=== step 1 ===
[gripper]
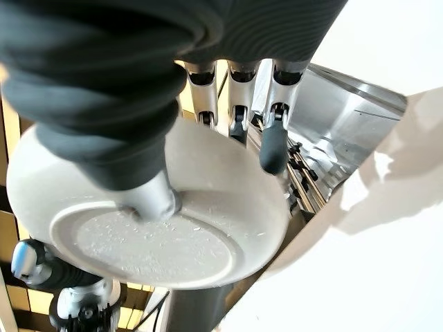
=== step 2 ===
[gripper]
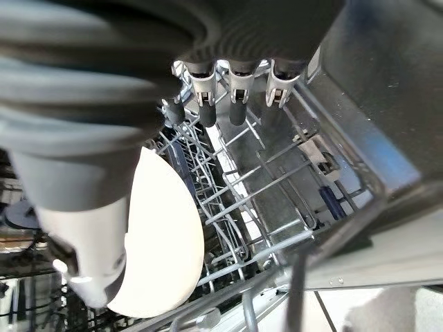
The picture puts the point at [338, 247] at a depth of seventeen centimetres.
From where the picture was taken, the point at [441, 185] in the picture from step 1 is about eleven centimetres away.
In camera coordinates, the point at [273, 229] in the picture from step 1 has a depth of thirteen centimetres.
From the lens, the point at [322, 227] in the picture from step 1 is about sixteen centimetres away.
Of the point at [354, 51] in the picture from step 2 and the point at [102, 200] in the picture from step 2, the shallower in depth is the point at [102, 200] in the picture from step 2.
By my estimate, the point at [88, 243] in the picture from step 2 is eight centimetres from the camera.
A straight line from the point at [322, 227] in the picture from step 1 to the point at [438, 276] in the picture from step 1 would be six centimetres long.
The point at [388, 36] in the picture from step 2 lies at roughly fourteen centimetres from the camera.
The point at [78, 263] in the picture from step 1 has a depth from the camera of sixteen centimetres.
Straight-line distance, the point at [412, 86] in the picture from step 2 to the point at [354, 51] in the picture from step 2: five centimetres.
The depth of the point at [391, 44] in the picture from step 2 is fourteen centimetres.
